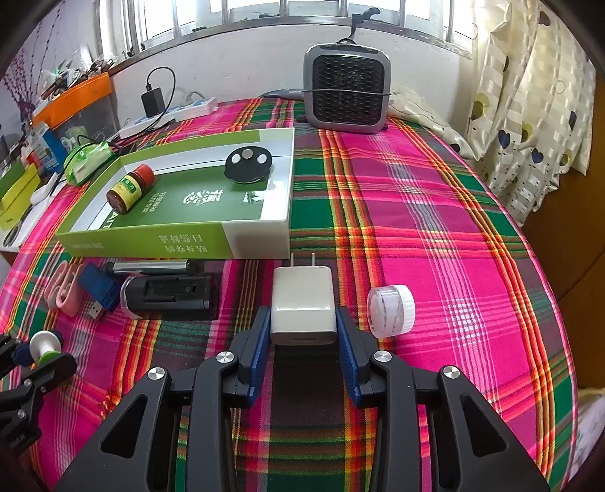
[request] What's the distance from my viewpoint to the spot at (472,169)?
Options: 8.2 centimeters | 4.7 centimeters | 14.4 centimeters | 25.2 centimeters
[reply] 25.2 centimeters
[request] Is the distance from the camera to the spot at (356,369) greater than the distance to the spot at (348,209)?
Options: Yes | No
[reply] No
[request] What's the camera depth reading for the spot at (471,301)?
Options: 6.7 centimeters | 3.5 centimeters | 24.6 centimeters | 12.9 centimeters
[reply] 12.9 centimeters
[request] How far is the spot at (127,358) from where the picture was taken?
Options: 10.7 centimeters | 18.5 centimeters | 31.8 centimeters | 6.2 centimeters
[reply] 10.7 centimeters
